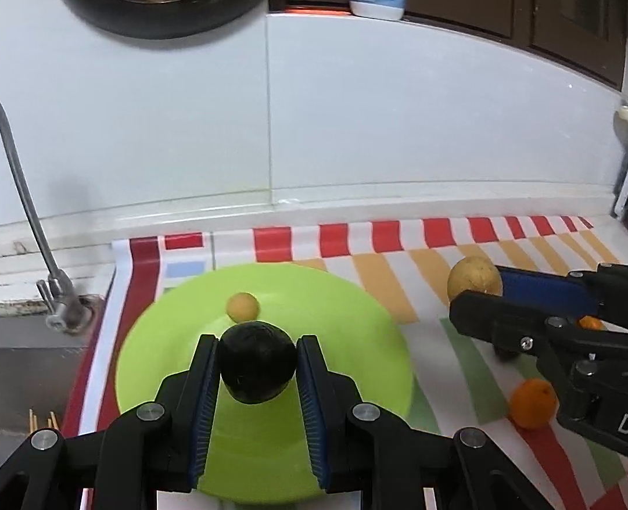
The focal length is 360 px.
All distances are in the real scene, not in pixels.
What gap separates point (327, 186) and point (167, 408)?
34.0cm

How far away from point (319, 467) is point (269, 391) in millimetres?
43

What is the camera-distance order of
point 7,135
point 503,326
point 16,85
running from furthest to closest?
point 16,85, point 7,135, point 503,326

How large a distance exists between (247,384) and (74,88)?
1.044 ft

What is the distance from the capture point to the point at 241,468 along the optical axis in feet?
0.604

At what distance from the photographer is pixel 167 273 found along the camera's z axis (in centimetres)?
34.7

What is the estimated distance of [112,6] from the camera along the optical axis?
7.98 inches

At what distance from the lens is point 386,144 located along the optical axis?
38.0cm

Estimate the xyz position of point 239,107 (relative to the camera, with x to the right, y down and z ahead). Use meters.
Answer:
(-0.068, -0.142, 0.316)

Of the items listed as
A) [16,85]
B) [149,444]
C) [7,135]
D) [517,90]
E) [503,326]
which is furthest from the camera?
[517,90]

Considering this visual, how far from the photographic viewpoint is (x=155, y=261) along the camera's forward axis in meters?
0.353

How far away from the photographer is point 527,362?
0.275m

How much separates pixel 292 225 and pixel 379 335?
0.540ft

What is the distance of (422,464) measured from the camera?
0.070m

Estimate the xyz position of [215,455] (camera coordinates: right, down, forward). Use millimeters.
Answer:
(-57, 125, 190)

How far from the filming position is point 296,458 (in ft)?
0.646

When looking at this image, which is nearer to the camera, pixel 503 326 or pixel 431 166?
pixel 503 326

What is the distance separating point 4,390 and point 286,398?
26.5 cm

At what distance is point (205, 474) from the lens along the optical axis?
174 mm

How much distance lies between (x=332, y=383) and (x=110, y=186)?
1.081ft

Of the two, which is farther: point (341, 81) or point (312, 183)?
point (312, 183)

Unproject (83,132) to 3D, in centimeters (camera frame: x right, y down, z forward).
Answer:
(-22.1, -12.3, 28.1)

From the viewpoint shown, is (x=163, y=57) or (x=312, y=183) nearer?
(x=163, y=57)
